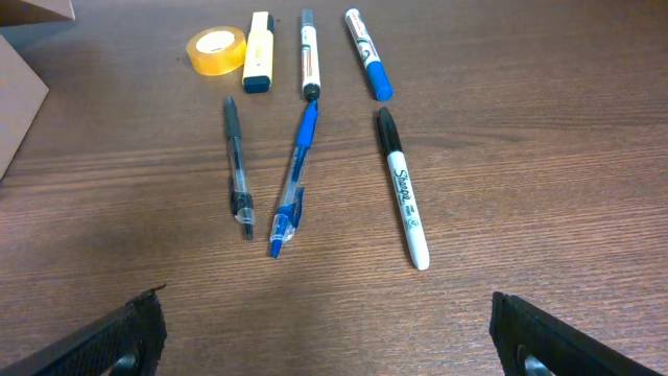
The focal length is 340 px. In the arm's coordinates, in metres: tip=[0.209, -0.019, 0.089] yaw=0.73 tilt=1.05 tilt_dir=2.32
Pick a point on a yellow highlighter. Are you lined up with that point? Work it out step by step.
Yellow highlighter: pixel (258, 64)
Going straight down, the gripper lands at: (338, 366)
Offset right in the picture ≈ -0.072 m
Offset up in the picture ≈ 0.243 m
Picture right, in the arm's axes = (cos(yaw), sin(yaw)) = (cos(0.73), sin(0.73)) = (0.745, 0.667)
Picture up, in the arm's axes = (-sin(yaw), cos(yaw)) = (-0.667, 0.745)
Move = offset right × picture right + offset up × picture up = -0.072 × (0.745, 0.667) + 0.243 × (-0.667, 0.745) = (-0.216, 0.133) m
Goal = tip + move = (0.209, -0.019) + (-0.216, 0.133) = (-0.007, 0.114) m
Length of the move = √((-0.216)² + 0.133²) = 0.254 m
Lined up (within 0.02 m)? 0.254 ≥ 0.02, so no
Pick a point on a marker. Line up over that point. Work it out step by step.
Marker: pixel (390, 144)
Going straight down, the gripper lands at: (338, 366)
Offset right in the picture ≈ 0.039 m
Offset up in the picture ≈ 0.145 m
Picture right, in the arm's axes = (cos(yaw), sin(yaw)) = (cos(0.73), sin(0.73)) = (0.745, 0.667)
Picture up, in the arm's axes = (-sin(yaw), cos(yaw)) = (-0.667, 0.745)
Move = offset right × picture right + offset up × picture up = 0.039 × (0.745, 0.667) + 0.145 × (-0.667, 0.745) = (-0.068, 0.134) m
Goal = tip + move = (0.209, -0.019) + (-0.068, 0.134) = (0.141, 0.115) m
Length of the move = √((-0.068)² + 0.134²) = 0.150 m
Lined up before the move (within 0.02 m)? 0.150 ≥ 0.02, so no
